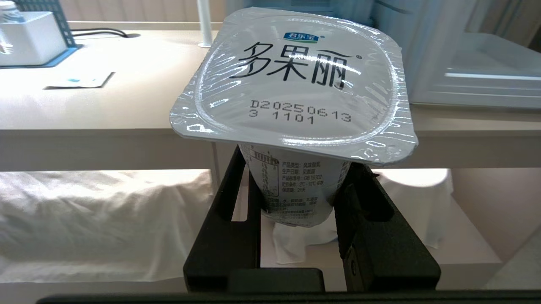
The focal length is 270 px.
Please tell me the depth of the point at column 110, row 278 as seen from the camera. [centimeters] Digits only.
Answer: 79.7
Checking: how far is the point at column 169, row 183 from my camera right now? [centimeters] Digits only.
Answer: 76.8
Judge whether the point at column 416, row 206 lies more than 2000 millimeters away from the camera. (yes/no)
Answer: No.
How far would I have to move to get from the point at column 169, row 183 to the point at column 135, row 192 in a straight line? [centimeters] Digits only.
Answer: 10.6
